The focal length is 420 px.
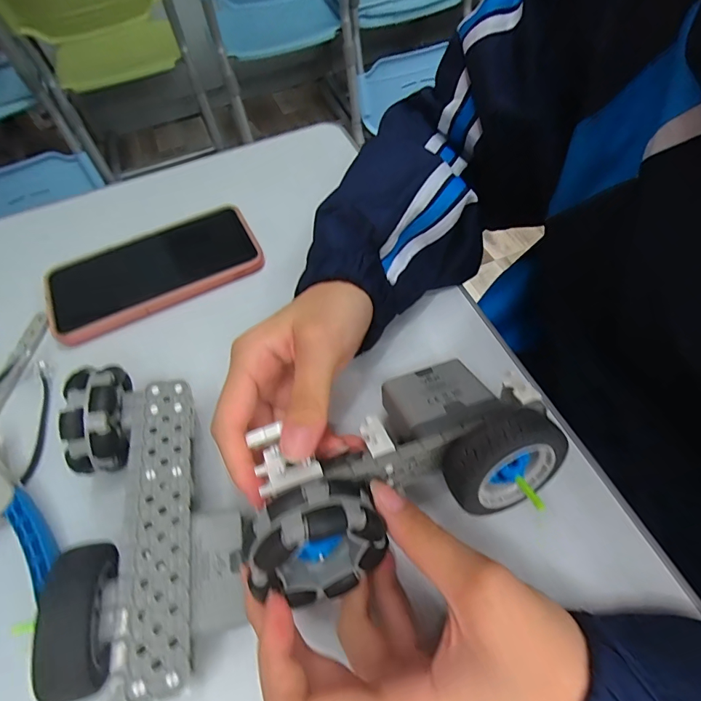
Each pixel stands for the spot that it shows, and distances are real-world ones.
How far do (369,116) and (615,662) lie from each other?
1.527 metres

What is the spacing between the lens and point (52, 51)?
3.559ft

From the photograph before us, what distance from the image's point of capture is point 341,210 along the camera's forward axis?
262 mm

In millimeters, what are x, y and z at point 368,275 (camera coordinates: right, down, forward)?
(10, -43, 242)

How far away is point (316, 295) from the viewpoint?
9.23 inches

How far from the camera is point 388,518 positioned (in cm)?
18.4

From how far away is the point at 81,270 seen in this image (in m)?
0.354

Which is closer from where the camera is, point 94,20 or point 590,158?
point 590,158

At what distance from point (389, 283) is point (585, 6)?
175mm

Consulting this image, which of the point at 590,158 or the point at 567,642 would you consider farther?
the point at 590,158

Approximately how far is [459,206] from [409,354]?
102 millimetres

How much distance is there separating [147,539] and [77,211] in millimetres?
377

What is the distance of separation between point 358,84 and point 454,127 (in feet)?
3.966

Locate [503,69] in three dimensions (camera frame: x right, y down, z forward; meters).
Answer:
(0.101, -0.186, 0.278)

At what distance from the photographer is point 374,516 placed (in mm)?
178

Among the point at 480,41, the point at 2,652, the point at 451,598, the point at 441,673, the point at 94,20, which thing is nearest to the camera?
the point at 441,673

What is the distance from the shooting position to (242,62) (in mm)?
1211

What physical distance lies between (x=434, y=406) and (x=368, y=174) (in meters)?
0.174

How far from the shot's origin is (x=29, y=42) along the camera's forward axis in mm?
1059

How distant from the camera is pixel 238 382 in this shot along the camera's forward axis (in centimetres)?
21.6

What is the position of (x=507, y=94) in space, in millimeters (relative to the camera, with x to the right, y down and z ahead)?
(106, -172, 282)

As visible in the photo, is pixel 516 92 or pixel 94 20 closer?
pixel 516 92

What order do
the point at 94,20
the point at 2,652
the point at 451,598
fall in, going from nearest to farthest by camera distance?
the point at 451,598
the point at 2,652
the point at 94,20
